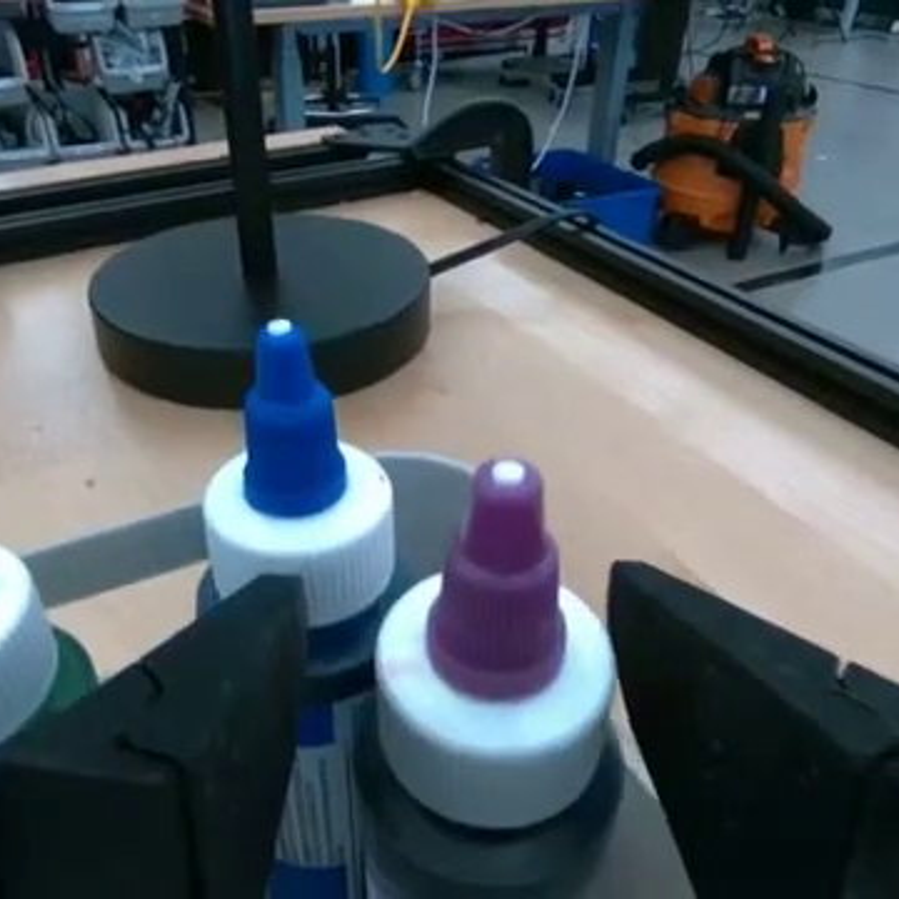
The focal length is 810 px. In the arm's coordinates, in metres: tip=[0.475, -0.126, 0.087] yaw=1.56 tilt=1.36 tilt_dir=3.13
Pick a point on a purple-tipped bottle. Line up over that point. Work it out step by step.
Purple-tipped bottle: pixel (498, 655)
Going straight down, the gripper lands: below the picture
Offset right in the picture ≈ 0.002 m
Offset up in the picture ≈ -0.023 m, ignoring height (the point only appears above the landing spot because of the viewpoint)
Picture right, in the arm's axes = (cos(yaw), sin(yaw)) = (cos(1.56), sin(1.56)) = (0.011, 1.000)
Picture up, in the arm's axes = (-sin(yaw), cos(yaw)) = (-1.000, 0.011)
Move = offset right × picture right + offset up × picture up = 0.002 × (0.011, 1.000) + (-0.023) × (-1.000, 0.011) = (0.023, 0.002) m
Goal = tip + move = (0.475, -0.126) + (0.023, 0.002) = (0.498, -0.124) m
Length of the move = √(0.023² + 0.002²) = 0.023 m
Lined up before moving (within 0.02 m)? 0.023 ≥ 0.02, so no
